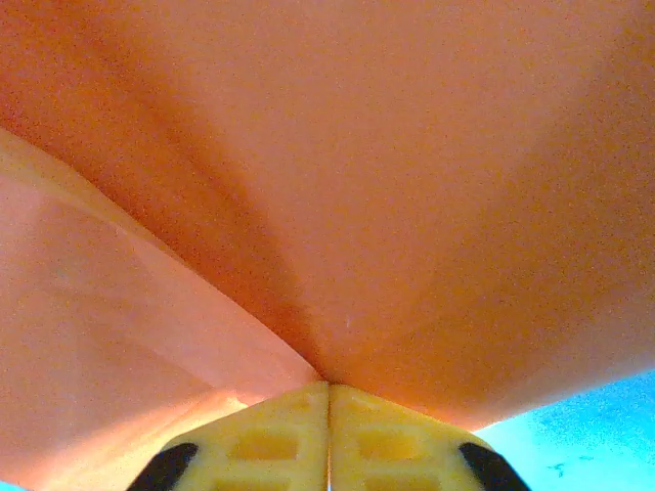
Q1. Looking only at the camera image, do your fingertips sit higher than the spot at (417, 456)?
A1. Yes.

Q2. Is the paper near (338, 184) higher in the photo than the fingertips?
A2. Yes.

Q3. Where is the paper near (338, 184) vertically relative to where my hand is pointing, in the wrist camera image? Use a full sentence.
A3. In the wrist camera image, the vertical offset of the paper near (338, 184) from the gripper's pointing line is 5.5 centimeters up.

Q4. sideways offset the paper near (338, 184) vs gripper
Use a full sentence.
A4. Taken left-right from the claw, the paper near (338, 184) is located 0.1 centimeters right.

